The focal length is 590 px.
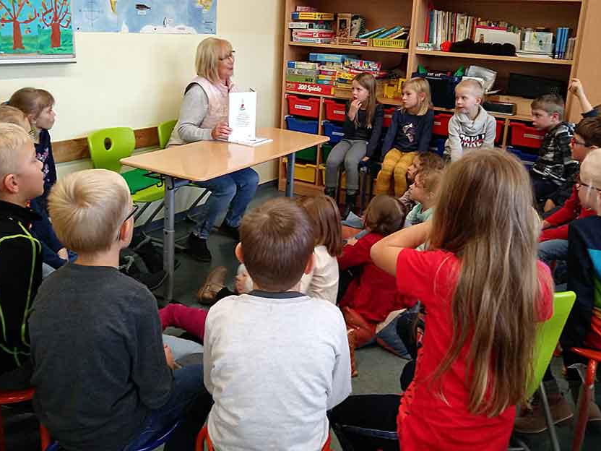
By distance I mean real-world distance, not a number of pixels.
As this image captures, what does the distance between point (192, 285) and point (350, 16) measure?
114 inches

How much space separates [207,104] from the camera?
3757 mm

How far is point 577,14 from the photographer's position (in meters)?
4.33

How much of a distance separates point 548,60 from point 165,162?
108 inches

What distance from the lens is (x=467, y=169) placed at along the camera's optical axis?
4.45ft

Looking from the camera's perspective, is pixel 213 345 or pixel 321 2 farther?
pixel 321 2

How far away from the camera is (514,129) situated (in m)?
4.28

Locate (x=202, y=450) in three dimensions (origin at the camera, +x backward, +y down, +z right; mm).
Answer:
(-1429, 544, -237)

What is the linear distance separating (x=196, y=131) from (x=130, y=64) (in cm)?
62

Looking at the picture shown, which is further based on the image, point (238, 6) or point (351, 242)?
point (238, 6)

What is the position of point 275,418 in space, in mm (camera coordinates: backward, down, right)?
(-1207, 394, -51)

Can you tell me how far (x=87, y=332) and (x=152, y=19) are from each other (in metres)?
2.97

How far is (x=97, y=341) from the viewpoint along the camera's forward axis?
1310 millimetres

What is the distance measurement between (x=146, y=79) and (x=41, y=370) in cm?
285

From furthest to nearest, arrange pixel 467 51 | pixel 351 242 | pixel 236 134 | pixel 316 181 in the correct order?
pixel 316 181
pixel 467 51
pixel 236 134
pixel 351 242

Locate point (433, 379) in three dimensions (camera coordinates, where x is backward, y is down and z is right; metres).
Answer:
(-1.39, 0.36, 0.31)

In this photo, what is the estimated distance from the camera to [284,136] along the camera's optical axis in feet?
12.9

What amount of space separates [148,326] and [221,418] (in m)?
0.28

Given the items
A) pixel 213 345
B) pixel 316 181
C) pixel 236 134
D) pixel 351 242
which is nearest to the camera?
pixel 213 345

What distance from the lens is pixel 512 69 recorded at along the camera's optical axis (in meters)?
4.61

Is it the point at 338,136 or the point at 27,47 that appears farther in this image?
the point at 338,136

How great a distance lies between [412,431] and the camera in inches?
57.2

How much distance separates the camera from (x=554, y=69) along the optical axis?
447 centimetres
